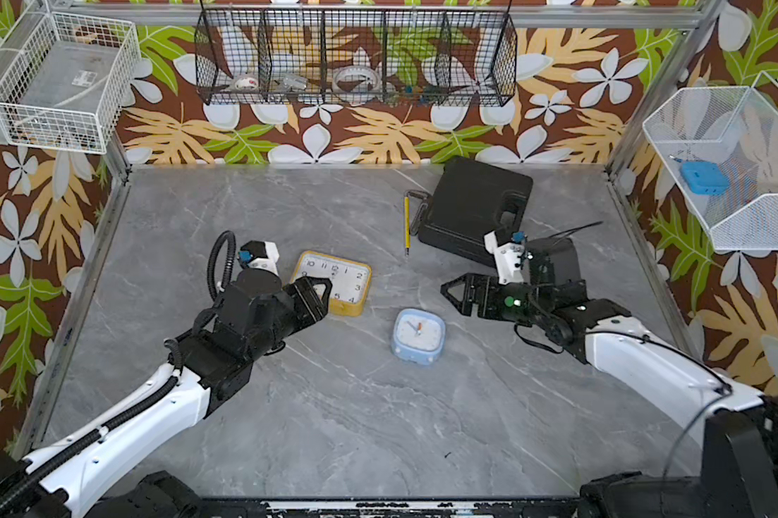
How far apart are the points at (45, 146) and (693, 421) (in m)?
0.90
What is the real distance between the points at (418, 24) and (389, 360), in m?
0.62
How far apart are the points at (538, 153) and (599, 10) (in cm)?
37.0
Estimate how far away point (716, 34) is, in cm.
94.0
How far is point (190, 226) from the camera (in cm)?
112.5
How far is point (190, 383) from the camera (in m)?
0.56
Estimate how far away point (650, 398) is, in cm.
54.1
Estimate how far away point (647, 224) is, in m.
1.15
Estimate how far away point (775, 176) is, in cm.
79.8
